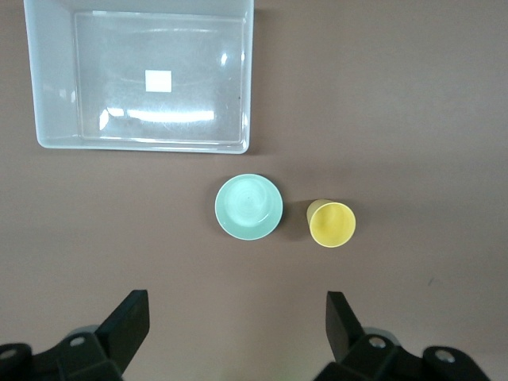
Q: The small white label is how far from the camera? Round it.
A: 21 inches
Q: What's the small white label's width? Round it.
A: 2 inches
Q: Estimate depth: the cup at pixel (330, 218). Round it.
A: 23 inches
